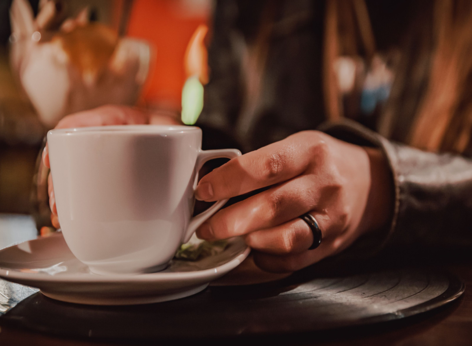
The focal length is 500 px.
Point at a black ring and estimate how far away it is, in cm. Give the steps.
Pixel: (314, 230)
Opposite edges: (307, 212), (318, 246)
Size in pixels = sqrt((318 - 307)**2 + (246 - 212)**2) = 36 px
Real size ~ 2.2 cm
Distance from the camera = focal length * real size / size in pixels = 500 * 2.2 / 36 = 30.6 cm
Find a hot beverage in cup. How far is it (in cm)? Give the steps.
Pixel: (128, 193)
Opposite edges: (59, 216), (240, 153)
Size in pixels = sqrt((240 - 59)**2 + (216 - 153)**2) = 192 px
Real size ~ 11.0 cm
Distance from the camera = focal length * real size / size in pixels = 500 * 11.0 / 192 = 28.6 cm
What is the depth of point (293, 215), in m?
0.318
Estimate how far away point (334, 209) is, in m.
0.336
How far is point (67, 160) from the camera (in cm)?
28.1
